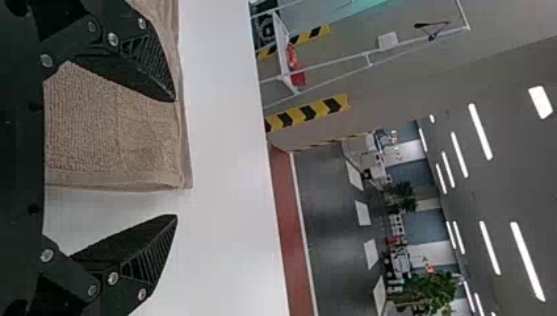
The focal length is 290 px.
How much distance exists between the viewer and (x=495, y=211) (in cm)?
570.3

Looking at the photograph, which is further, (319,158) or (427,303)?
(427,303)

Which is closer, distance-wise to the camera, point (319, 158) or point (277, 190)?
point (277, 190)

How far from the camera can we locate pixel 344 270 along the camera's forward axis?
402.9 cm

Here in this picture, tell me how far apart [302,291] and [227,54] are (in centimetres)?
246.8

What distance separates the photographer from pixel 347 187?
5834 mm

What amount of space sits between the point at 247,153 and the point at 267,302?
197mm

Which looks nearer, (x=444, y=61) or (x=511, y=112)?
(x=444, y=61)

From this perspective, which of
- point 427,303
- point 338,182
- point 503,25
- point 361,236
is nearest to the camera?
point 503,25

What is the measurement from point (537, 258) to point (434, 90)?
4257 millimetres

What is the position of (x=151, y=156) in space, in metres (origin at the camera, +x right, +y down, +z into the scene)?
(-0.107, -0.001, 0.232)

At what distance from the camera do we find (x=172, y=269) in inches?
9.53

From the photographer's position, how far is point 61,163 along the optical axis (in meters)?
0.174

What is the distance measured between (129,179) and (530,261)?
6.309 m

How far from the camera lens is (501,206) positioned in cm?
536.1

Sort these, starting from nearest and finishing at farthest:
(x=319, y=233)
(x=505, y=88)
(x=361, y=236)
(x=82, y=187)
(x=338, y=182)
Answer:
(x=82, y=187) → (x=505, y=88) → (x=319, y=233) → (x=338, y=182) → (x=361, y=236)

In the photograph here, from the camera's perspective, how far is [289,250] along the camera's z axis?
2.453 meters

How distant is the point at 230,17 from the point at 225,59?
0.336ft

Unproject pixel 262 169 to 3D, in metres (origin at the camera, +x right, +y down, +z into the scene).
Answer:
(-0.032, 0.019, 0.438)

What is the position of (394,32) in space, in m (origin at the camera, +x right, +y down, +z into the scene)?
(0.787, -0.874, 1.993)

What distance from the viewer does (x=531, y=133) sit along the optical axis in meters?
3.631

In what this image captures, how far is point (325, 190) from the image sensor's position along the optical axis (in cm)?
413.6

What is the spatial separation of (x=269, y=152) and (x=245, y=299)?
2.320 metres
